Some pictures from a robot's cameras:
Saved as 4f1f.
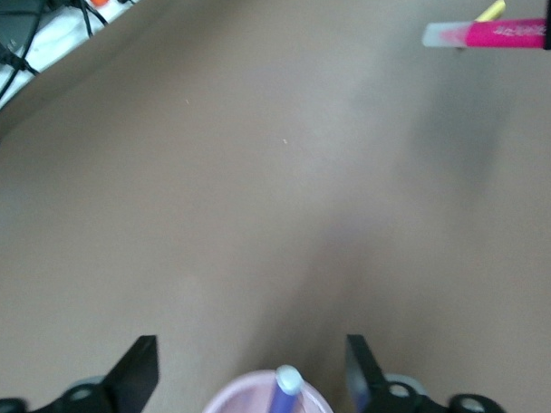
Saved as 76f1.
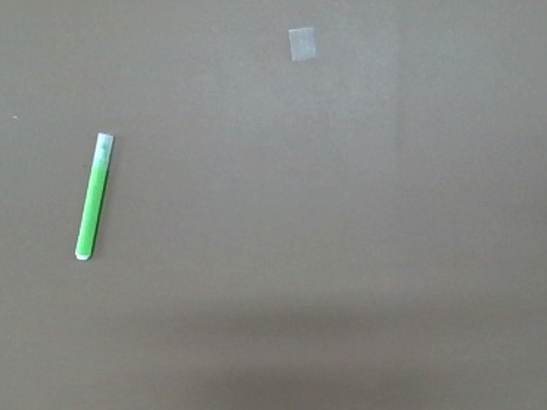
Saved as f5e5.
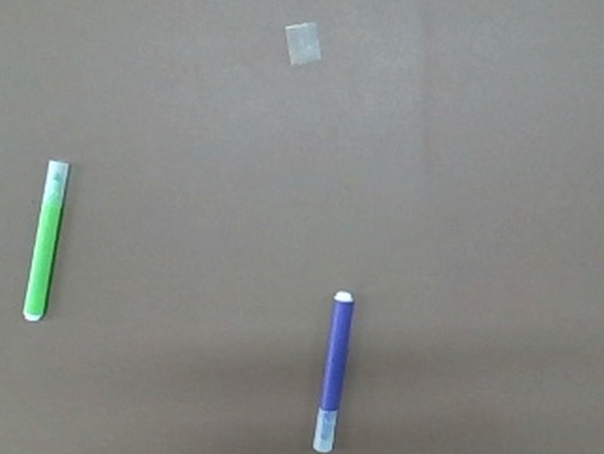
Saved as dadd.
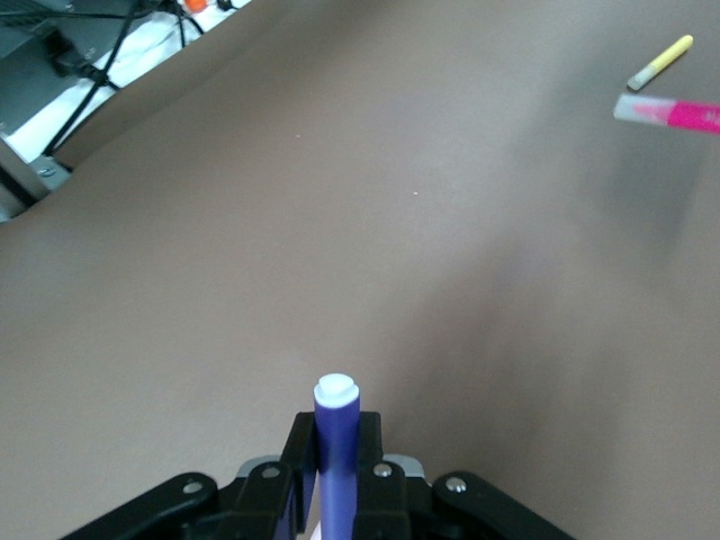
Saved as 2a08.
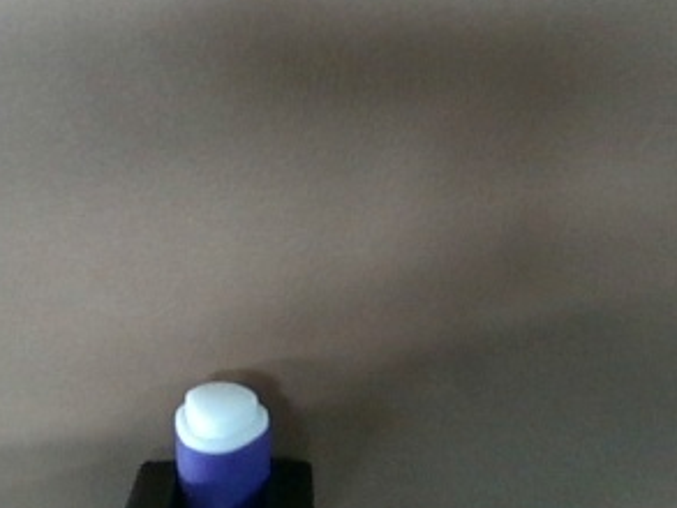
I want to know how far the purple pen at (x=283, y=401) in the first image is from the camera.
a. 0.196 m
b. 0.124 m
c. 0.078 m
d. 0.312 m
a

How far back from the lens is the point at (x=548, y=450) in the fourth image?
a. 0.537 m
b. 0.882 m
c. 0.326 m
c

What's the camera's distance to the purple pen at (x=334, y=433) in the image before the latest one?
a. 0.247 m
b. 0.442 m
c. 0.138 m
c

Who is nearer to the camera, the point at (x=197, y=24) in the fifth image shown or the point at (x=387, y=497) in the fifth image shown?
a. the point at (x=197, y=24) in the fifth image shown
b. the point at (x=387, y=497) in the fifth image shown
a

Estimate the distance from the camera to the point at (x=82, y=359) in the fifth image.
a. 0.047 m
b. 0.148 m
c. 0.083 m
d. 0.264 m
b

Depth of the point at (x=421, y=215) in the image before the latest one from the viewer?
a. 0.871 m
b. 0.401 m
b

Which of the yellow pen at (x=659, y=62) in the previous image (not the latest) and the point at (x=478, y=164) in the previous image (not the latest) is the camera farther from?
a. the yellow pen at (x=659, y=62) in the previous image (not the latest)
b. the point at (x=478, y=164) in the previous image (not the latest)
a

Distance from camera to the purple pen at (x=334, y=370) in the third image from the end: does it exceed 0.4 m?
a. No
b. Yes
b

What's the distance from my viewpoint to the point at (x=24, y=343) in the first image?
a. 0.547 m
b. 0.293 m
b

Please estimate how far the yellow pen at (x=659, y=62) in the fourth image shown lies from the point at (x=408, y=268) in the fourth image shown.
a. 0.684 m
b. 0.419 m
b

